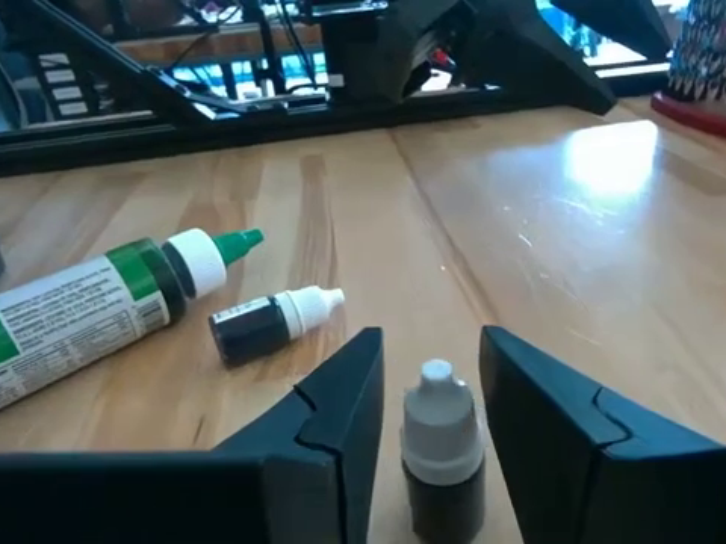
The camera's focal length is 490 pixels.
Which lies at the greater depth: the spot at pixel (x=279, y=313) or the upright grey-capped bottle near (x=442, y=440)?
The spot at pixel (x=279, y=313)
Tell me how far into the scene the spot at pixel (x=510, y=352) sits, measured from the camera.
Roughly 3.5 in
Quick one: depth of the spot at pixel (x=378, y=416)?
Roughly 3.8 in
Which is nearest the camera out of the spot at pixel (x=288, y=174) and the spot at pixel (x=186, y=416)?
The spot at pixel (x=186, y=416)
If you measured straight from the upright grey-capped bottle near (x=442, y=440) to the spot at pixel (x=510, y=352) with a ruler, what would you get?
Roughly 0.9 in
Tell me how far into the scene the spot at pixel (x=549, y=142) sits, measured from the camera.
Roughly 13.4 in
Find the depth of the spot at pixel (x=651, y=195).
Roughly 10.0 in
